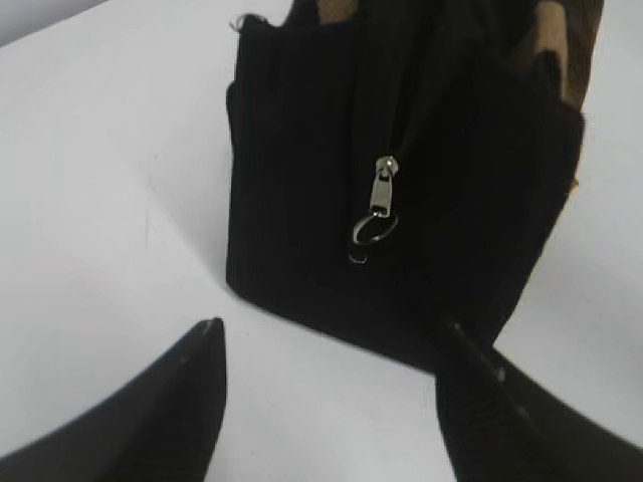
> depth of the zipper at pixel (379, 201)
215 mm
> The zipper at pixel (379, 201) from point (203, 128), distance?
214 mm
> distance camera point (140, 342)
298 mm
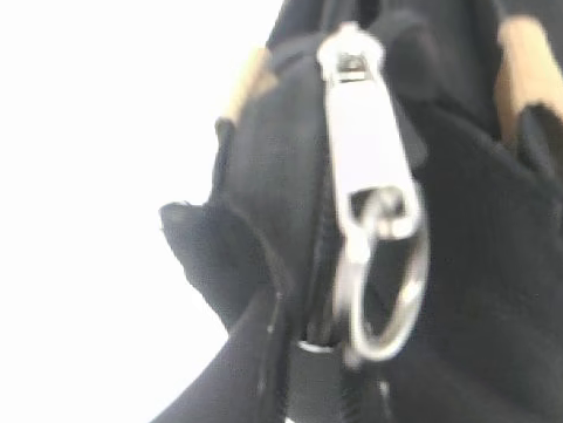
> depth of point (83, 275)
298 mm
> Point (97, 209) from point (33, 254), distance?
39 mm
> distance camera point (56, 183)
325 mm
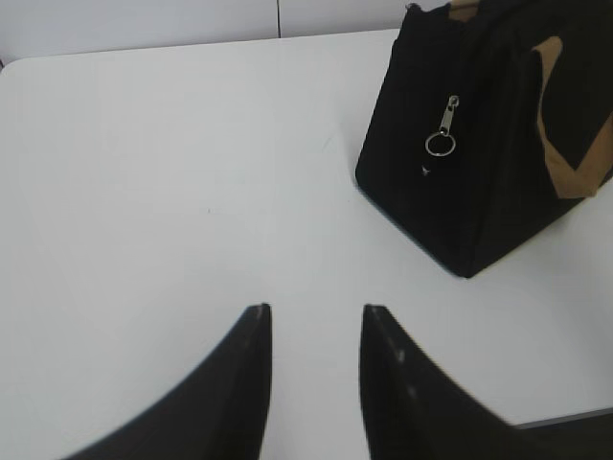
> depth of the bag at pixel (480, 152)
371 mm
> The bag at pixel (480, 152) from the zipper at pixel (444, 126), distance?
36 mm
> distance camera the zipper at pixel (444, 126)
387 mm
